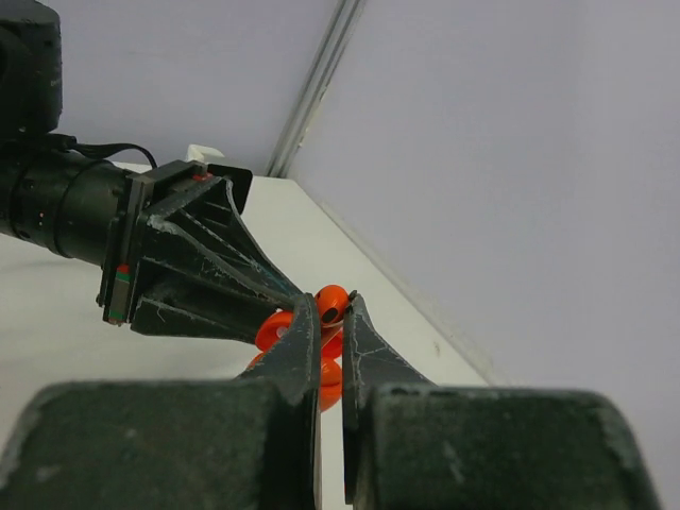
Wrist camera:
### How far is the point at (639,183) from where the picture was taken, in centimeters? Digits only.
46.1

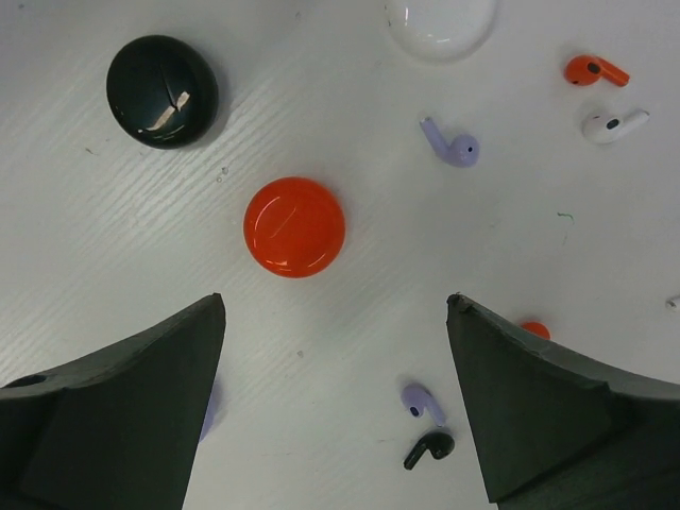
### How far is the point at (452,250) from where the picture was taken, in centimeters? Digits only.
21.8

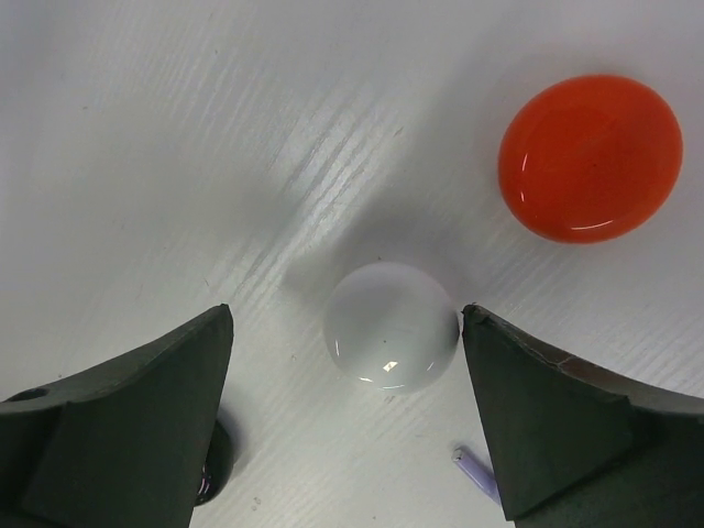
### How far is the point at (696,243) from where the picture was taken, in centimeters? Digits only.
13.6

